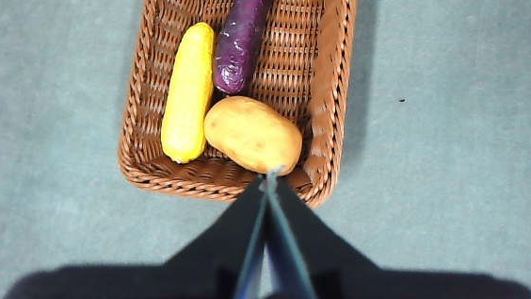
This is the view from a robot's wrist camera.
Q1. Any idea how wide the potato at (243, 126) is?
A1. 5.4 cm

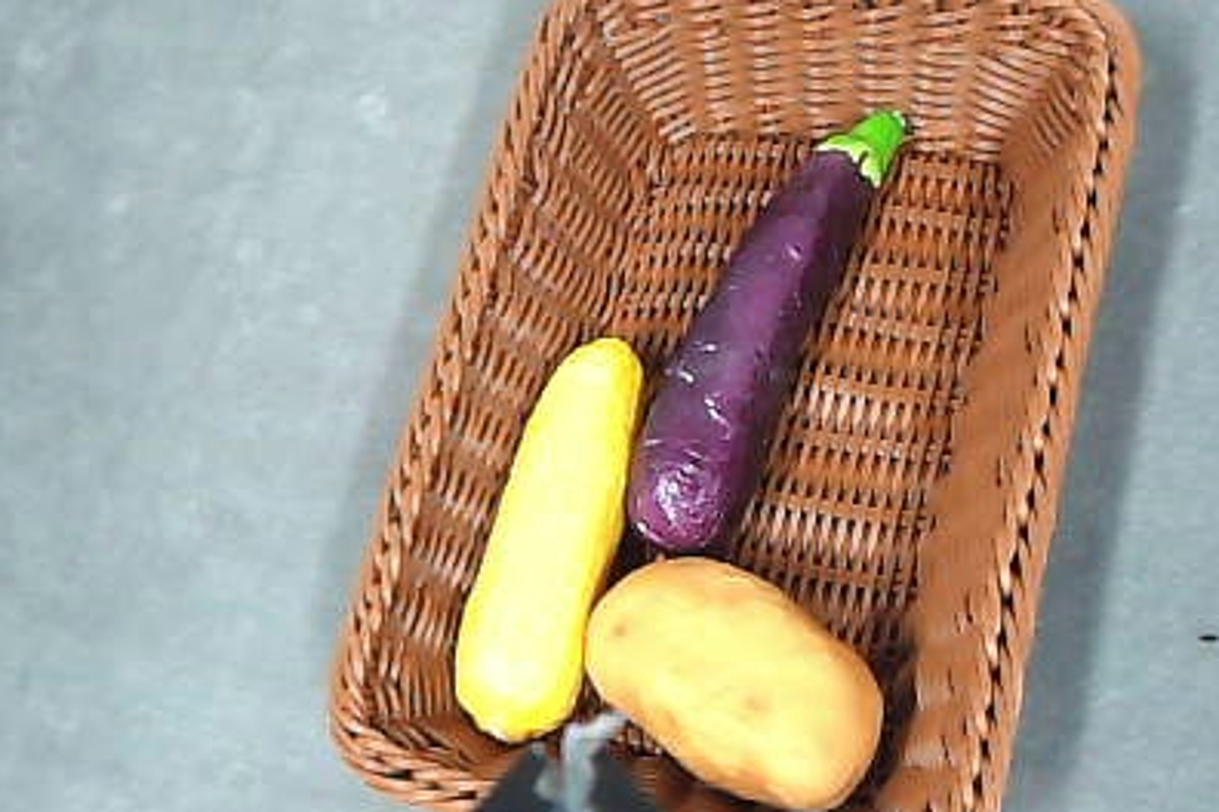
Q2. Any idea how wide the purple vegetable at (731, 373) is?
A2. 3.2 cm

